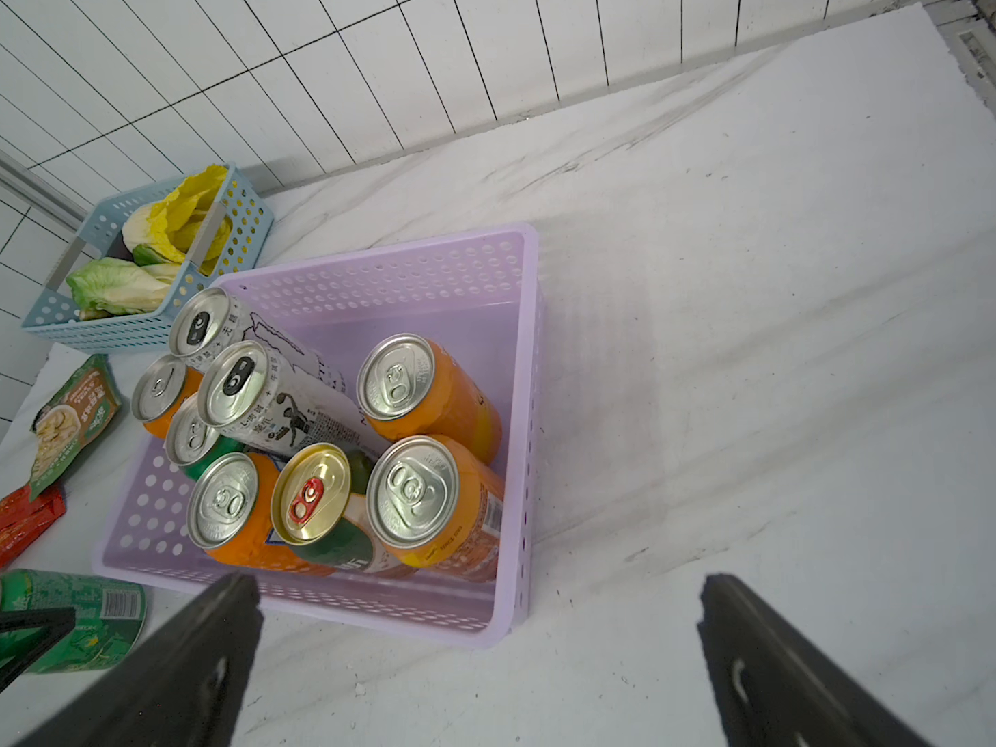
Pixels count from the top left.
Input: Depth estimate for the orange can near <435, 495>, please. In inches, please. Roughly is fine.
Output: 9
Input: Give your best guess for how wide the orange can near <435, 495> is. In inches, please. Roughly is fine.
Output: 3
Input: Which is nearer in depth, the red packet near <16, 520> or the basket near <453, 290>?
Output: basket
